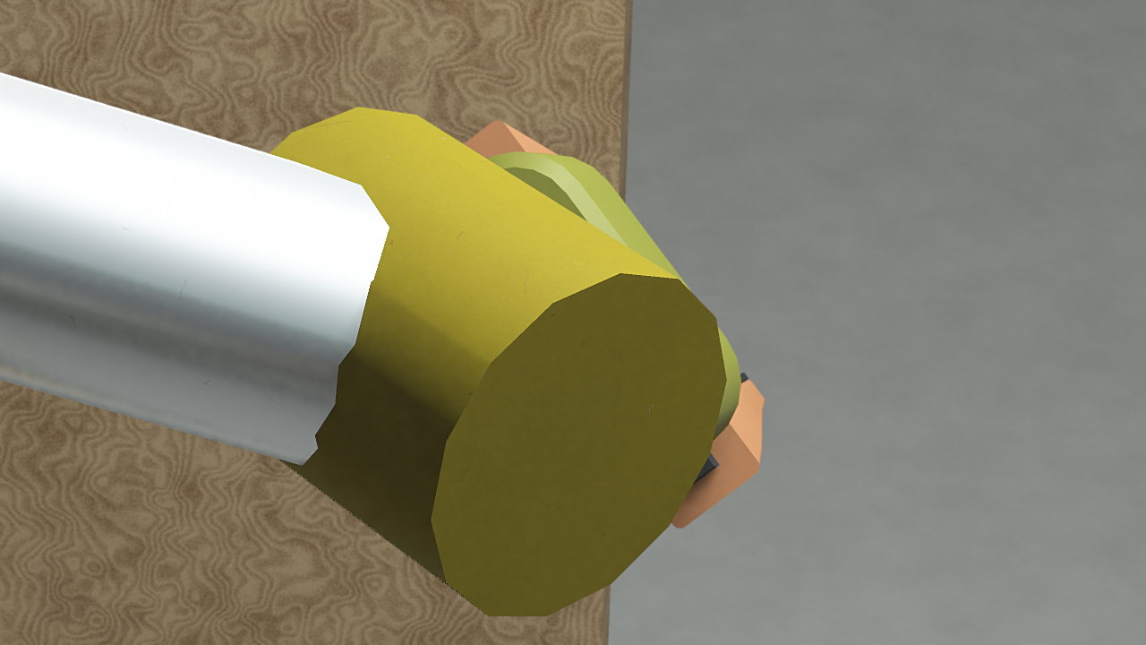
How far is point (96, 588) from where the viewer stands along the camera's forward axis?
2.271 m

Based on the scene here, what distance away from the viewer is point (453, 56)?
81.04 inches

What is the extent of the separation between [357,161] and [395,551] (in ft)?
5.090

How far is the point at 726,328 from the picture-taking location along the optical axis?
115.46 inches

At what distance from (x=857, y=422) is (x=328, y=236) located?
2168 millimetres

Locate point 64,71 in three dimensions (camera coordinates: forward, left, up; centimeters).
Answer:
(208.2, 27.7, 13.7)

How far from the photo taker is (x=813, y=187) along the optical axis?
10.222 ft

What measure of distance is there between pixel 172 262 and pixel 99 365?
0.076 ft

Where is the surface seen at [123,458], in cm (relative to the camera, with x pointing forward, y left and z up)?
(221.8, 26.2, -7.9)

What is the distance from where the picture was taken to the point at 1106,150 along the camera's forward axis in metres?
3.180

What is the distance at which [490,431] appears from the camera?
66.2 centimetres

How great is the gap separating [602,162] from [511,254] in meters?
1.417

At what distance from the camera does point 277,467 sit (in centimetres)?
221.3

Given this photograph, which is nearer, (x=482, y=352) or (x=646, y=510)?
(x=482, y=352)

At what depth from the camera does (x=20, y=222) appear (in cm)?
66.1

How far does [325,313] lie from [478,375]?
34mm

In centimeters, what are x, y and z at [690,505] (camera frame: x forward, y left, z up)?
(88.7, -2.7, -4.3)

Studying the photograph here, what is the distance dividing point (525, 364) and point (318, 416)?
0.043m

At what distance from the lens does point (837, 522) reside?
8.923 ft
